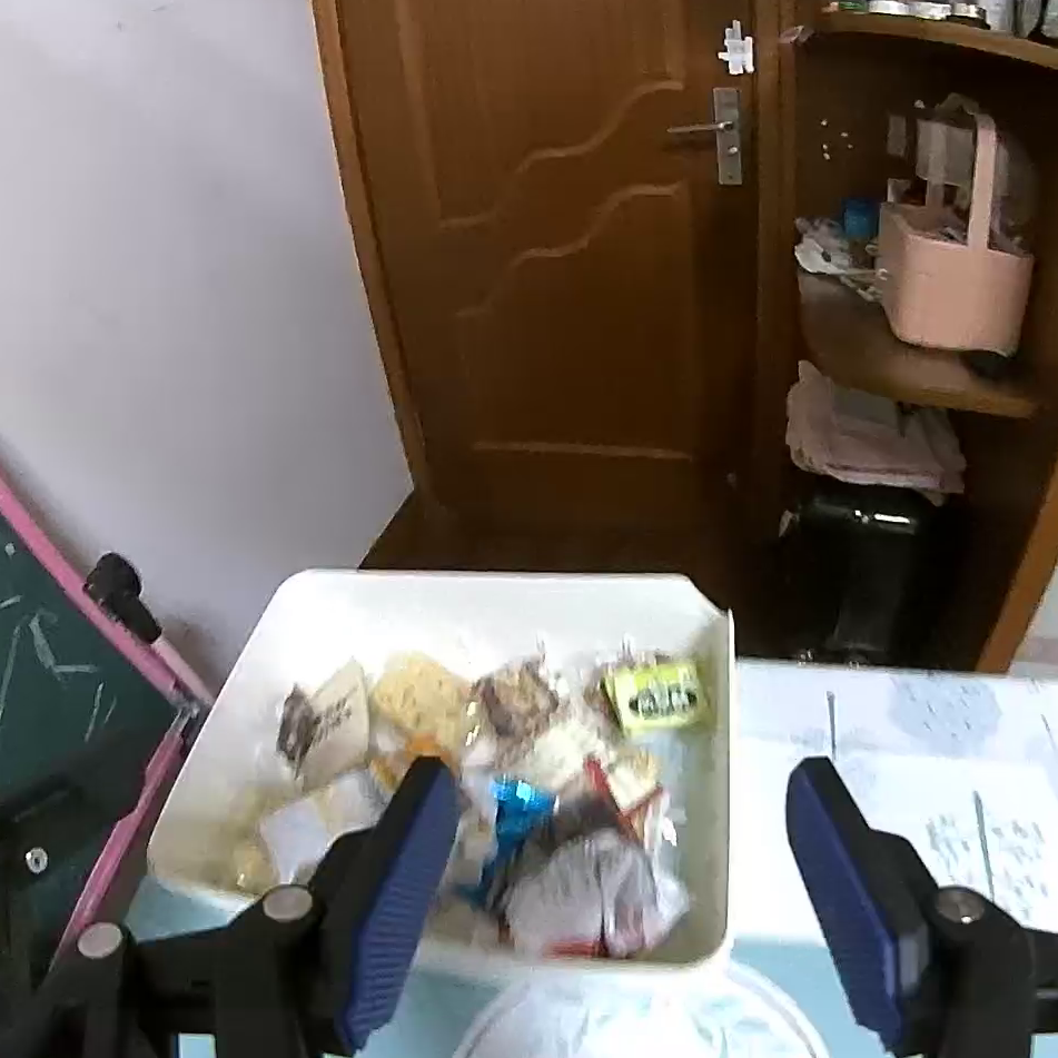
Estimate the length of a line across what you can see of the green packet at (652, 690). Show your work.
True size: about 4.4 cm
Opposite edges: (647, 662), (661, 729)
Size in pixels = sqrt((661 - 647)^2 + (729 - 662)^2) = 68 px
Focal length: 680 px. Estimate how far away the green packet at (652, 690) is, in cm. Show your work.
Distance from the camera = focal length * true size / size in pixels = 680 * 4.4 / 68 = 44.0 cm
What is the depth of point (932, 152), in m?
0.61
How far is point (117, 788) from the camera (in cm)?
10.6
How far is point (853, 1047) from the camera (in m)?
0.28
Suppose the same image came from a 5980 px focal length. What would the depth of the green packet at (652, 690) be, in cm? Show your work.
Distance from the camera = focal length * true size / size in pixels = 5980 * 4.4 / 68 = 386.9 cm
